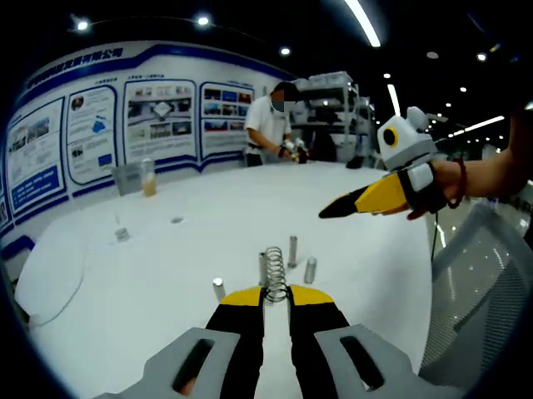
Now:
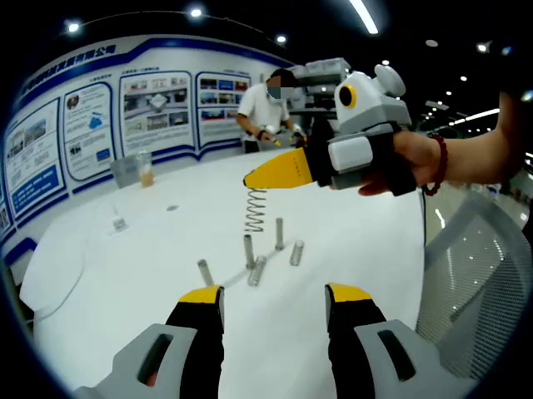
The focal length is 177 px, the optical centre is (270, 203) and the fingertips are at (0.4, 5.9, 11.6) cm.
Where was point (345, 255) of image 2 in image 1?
[357, 273]
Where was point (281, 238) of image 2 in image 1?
[294, 255]
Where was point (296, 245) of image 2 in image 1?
[309, 263]
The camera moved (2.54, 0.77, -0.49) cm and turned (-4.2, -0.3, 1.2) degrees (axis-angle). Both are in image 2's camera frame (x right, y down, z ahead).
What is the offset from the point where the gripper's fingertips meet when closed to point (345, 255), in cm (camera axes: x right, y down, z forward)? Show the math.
Same point in image 1: (357, 273)
Lens distortion: too large to triangulate
Depth by eye ≈ 27.0 cm
Right of the camera ≈ 12.5 cm
Down from the camera ≈ 8.8 cm
Offset = (right, down, depth) - fingertips = (12.5, 8.8, 27.0) - (0.4, 5.9, 11.6) = (12.1, 2.9, 15.4) cm
Would the fingertips close on that exact spot? no
